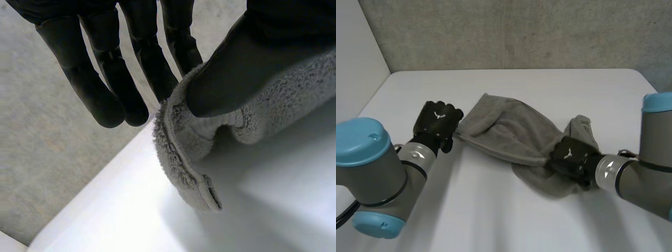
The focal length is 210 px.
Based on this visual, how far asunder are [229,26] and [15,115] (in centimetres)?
77.8

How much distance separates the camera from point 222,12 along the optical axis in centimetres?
76.9

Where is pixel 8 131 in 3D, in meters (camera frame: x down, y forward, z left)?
(0.009, 0.555, 0.436)

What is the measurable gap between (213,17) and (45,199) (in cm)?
83.1

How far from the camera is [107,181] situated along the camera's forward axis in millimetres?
546

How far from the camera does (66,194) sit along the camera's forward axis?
2.054ft

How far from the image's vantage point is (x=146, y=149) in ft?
1.74

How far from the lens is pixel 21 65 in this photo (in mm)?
551

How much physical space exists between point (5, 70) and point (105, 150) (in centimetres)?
34.2

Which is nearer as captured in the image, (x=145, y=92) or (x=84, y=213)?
(x=84, y=213)

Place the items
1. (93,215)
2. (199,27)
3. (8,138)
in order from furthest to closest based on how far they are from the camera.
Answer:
(199,27) > (8,138) > (93,215)

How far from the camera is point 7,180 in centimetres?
56.5

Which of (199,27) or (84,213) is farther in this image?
(199,27)

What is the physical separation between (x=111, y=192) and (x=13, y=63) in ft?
1.42

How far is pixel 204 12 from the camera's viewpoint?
74.2 cm

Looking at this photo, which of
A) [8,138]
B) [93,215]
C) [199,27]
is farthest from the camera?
[199,27]

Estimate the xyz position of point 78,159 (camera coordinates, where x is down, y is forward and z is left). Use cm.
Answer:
(9.8, 62.9, 27.7)

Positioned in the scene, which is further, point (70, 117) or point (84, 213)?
point (70, 117)

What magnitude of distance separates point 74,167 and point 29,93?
244mm

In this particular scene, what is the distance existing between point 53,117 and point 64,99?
0.202 feet

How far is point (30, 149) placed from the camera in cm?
57.8

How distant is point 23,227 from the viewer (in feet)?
1.94

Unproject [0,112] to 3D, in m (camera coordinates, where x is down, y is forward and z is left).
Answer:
(-0.040, 0.545, 0.447)
